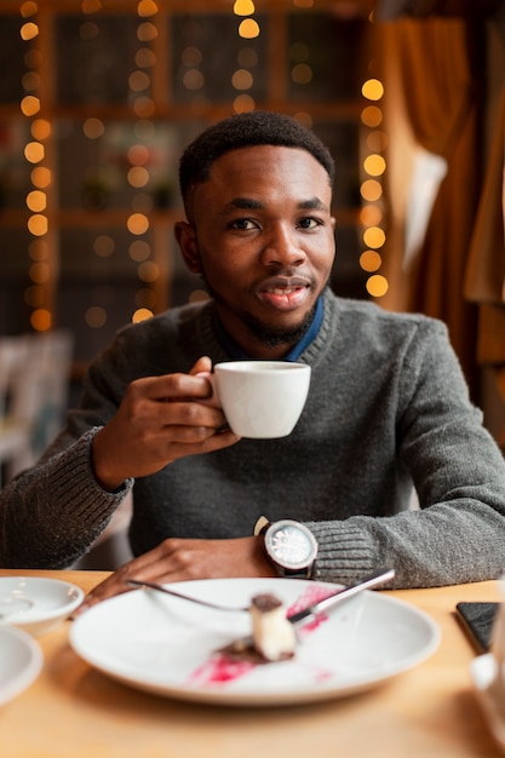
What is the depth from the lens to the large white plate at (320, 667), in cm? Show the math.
Edges: (69, 639), (441, 639)
Real size across the view ≈ 30.5 cm
Size in pixels = 441 - 69 = 372 px
Focal length ≈ 950 px
Depth = focal length · real size / size in pixels = 950 · 30.5 / 372 = 77.9 cm
